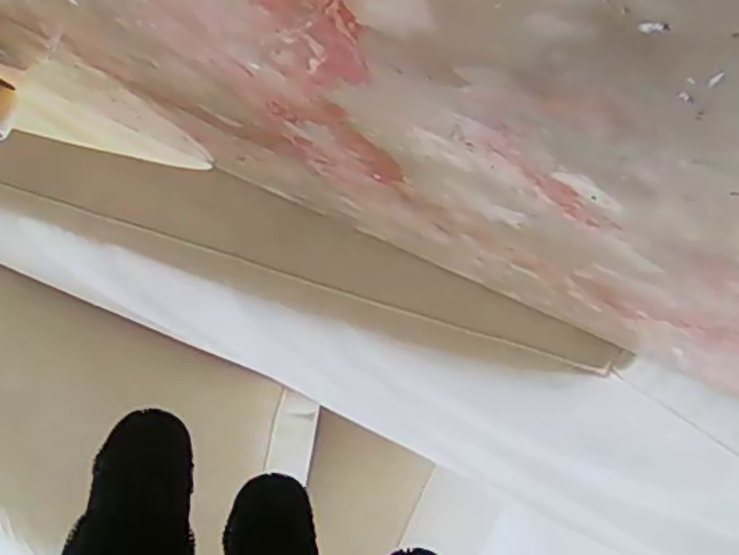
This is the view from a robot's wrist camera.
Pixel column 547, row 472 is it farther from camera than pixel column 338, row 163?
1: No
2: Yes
2
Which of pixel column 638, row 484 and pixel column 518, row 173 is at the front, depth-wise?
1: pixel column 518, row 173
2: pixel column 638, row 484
1
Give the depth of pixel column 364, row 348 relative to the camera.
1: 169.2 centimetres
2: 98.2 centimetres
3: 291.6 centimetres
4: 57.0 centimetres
4
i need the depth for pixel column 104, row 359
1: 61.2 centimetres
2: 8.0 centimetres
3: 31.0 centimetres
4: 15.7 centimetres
1
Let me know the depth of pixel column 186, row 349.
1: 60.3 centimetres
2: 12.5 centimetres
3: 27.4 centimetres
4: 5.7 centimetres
1
